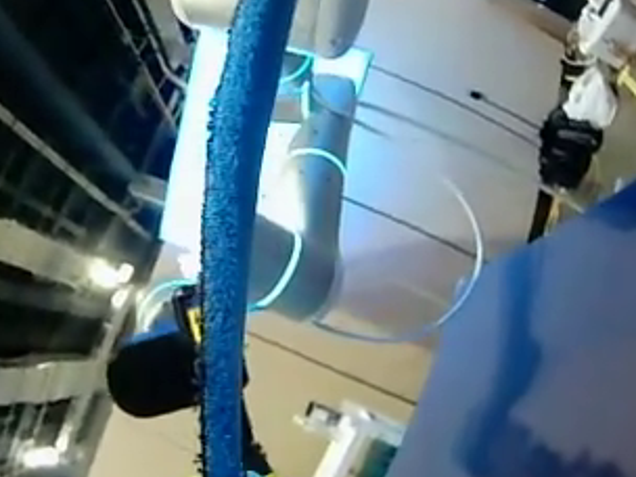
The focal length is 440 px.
The point at (x=5, y=210) appears at a camera distance of 406 centimeters.
The point at (x=57, y=28) lies at roughly 395 centimeters from the camera.
The point at (x=444, y=82) lies at roughly 234 centimeters from the camera.
From the viewpoint of this photo, the point at (x=40, y=153) is 434 centimeters away.
Measured from the camera, the point at (x=126, y=241) is 642 centimeters away.
Between the point at (x=34, y=375) and the point at (x=316, y=367), the one that lies farther from the camera is the point at (x=34, y=375).
The real-world distance between the point at (x=444, y=82) and the point at (x=126, y=241) is approximately 557 centimeters.
